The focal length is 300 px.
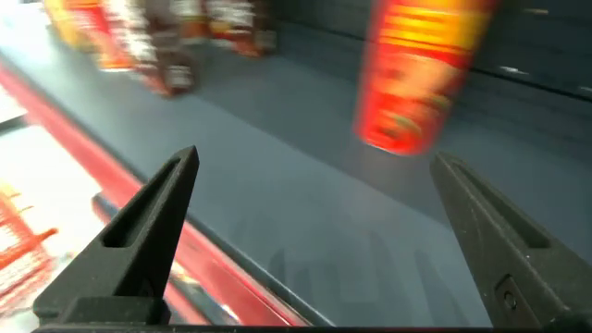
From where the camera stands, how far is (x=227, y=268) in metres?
0.254

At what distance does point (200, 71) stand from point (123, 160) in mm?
203

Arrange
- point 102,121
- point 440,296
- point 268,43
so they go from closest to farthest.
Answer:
1. point 440,296
2. point 102,121
3. point 268,43

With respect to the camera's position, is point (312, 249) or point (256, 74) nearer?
point (312, 249)

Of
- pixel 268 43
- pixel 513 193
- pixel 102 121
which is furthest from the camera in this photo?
pixel 268 43

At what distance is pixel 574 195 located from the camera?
0.296m

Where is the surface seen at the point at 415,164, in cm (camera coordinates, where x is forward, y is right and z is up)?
(32.6, 13.1, 0.1)

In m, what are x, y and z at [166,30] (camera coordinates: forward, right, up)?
(0.388, -0.164, 0.174)

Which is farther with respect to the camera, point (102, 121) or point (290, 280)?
point (102, 121)

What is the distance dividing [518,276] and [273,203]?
0.230m

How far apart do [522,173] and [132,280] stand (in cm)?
37.1

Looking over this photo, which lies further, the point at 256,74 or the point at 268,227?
the point at 256,74

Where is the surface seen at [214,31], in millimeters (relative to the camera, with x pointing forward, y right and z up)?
(496, -132, 219)

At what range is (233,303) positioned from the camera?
0.843 feet

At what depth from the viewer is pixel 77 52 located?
50.4 cm

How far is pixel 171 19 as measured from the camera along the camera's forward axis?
390 millimetres

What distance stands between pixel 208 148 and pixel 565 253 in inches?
12.82

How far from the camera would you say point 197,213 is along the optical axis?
283 millimetres

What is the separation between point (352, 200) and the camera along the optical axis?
0.293 meters

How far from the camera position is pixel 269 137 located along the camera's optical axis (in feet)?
1.203

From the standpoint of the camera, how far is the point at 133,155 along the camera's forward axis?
342 millimetres

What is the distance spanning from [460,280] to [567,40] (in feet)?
0.824
